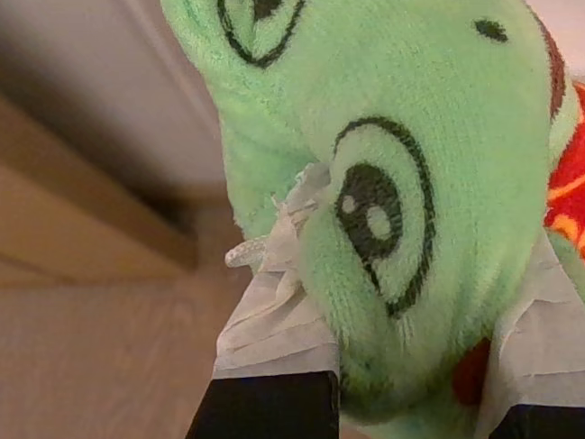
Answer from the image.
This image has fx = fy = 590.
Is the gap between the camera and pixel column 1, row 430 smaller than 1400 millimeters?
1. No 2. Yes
2. Yes
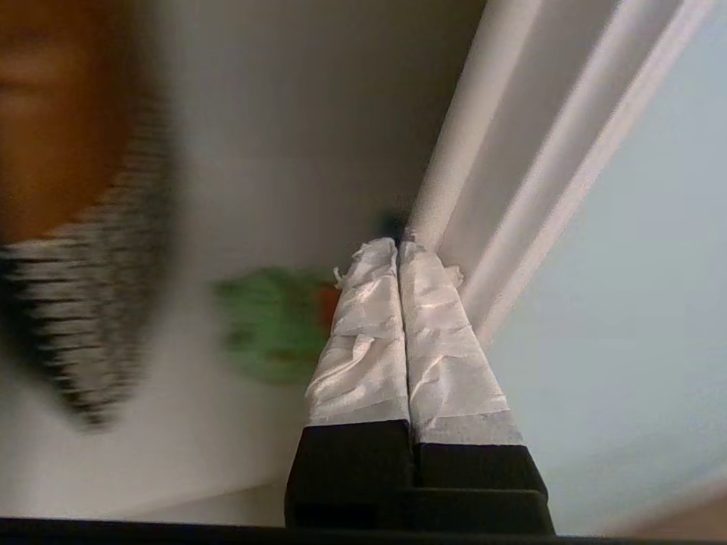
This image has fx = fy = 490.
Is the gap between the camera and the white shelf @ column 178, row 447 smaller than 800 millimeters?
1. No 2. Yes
2. Yes
